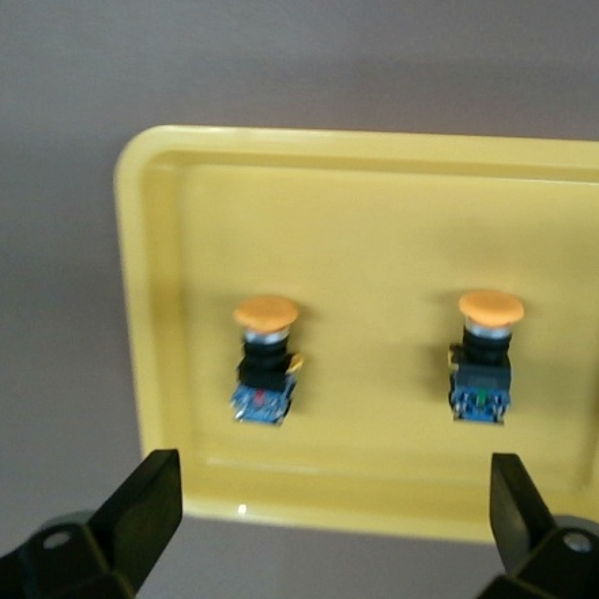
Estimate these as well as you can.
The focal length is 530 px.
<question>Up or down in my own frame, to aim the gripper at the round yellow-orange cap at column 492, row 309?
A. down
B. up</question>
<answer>B</answer>
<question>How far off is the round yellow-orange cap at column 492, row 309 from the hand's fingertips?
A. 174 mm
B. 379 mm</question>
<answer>A</answer>
